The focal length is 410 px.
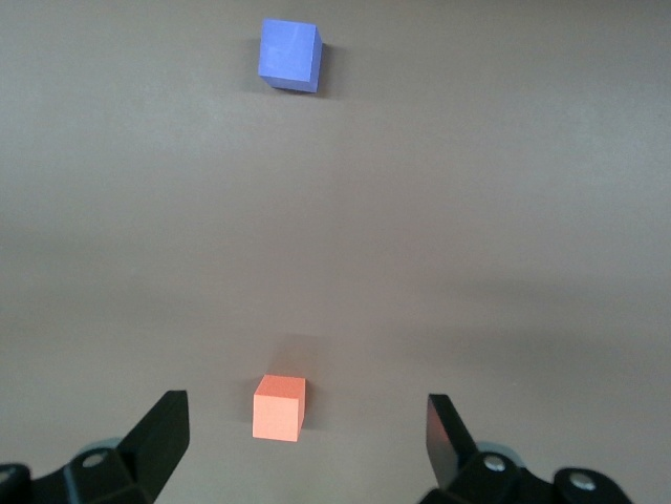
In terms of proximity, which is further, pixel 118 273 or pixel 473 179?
pixel 118 273

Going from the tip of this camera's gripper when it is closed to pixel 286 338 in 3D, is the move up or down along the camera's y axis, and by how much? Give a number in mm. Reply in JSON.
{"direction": "down", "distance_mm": 61}

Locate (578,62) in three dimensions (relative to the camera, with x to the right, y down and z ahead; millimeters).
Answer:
(289, -230, 484)

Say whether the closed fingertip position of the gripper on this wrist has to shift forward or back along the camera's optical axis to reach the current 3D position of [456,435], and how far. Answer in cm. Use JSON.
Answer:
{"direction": "back", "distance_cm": 4.5}

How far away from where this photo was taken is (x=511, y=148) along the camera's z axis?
508 millimetres

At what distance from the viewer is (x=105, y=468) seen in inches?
4.04

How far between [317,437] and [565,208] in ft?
1.547

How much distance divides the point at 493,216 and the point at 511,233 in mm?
33

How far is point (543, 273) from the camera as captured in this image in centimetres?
53.4

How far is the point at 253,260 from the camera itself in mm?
557

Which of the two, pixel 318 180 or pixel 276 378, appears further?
pixel 276 378

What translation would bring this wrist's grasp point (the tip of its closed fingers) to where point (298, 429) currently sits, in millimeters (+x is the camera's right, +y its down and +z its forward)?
(-43, 180, 386)

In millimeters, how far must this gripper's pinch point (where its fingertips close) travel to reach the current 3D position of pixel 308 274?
395

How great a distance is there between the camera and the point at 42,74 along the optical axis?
1.733 ft

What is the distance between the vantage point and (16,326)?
599 millimetres

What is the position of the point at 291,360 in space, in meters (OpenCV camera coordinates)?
(-0.066, 0.153, 0.583)

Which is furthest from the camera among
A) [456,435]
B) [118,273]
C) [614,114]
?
[118,273]

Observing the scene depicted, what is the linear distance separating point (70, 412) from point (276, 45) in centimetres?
61.3

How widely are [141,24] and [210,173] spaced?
202mm

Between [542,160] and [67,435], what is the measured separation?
0.801 meters

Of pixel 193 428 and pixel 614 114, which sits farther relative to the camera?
pixel 193 428

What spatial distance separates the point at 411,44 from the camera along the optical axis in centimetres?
49.3

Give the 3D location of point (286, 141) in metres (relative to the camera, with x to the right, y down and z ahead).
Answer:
(-0.066, -0.145, 0.524)

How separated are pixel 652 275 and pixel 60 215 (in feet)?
2.643

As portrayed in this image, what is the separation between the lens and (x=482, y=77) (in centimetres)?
49.5

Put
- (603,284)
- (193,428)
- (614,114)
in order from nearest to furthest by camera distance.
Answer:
(614,114) < (603,284) < (193,428)

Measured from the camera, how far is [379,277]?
550mm
